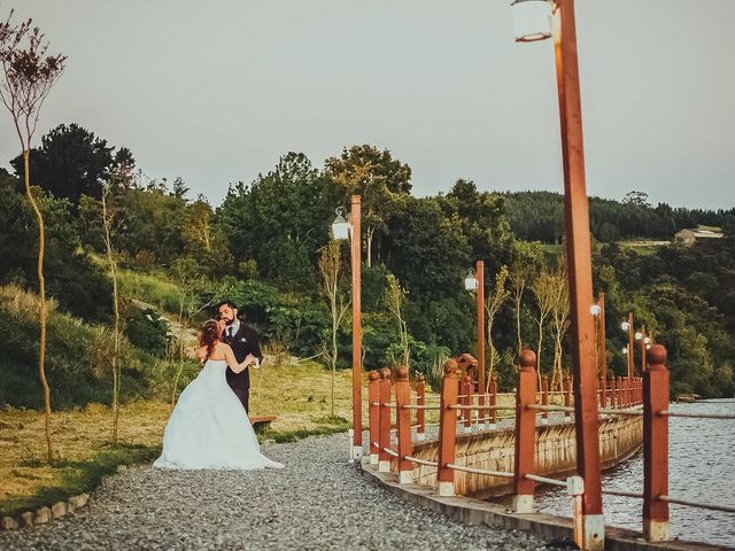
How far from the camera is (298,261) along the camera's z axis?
45781 mm

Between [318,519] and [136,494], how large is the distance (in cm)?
263

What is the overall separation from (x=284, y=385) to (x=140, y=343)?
465 centimetres

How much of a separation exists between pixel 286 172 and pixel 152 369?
25.1m

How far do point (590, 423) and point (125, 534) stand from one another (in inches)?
143

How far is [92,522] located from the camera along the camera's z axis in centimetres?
847

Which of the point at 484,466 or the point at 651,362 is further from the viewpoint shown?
the point at 484,466

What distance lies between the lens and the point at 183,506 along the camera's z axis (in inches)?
379

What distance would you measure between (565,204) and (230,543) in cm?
342

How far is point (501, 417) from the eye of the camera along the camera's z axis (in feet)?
127

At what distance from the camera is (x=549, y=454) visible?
2775 cm

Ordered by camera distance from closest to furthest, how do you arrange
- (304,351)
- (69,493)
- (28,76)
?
(69,493), (28,76), (304,351)

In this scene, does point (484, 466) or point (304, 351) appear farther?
point (304, 351)

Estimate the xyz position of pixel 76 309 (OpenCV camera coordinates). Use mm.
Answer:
(-8944, 1041, 31250)

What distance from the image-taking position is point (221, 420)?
45.0 ft

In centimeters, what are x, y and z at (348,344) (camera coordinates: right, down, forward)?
(-74, 273, 3991)

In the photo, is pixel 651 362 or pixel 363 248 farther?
pixel 363 248

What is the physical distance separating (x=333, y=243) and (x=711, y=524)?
19.3 m

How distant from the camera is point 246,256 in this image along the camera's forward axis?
49.0m

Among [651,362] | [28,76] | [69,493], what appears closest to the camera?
[651,362]

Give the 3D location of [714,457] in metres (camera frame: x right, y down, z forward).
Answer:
(11.57, 6.06, 33.88)

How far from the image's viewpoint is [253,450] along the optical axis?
45.9ft

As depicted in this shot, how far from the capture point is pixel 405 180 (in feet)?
197
